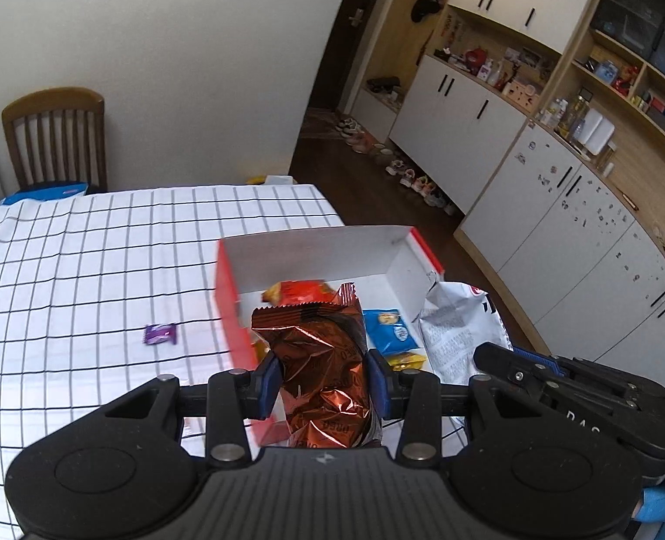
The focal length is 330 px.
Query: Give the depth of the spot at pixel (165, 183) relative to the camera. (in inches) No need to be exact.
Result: 44 inches
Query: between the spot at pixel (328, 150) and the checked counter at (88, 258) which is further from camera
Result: the spot at pixel (328, 150)
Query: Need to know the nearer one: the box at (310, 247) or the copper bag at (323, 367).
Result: the copper bag
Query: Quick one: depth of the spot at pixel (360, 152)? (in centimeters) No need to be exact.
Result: 244 centimeters
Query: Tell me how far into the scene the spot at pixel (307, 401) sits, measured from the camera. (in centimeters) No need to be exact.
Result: 13 centimeters
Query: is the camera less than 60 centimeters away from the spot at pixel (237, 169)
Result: no
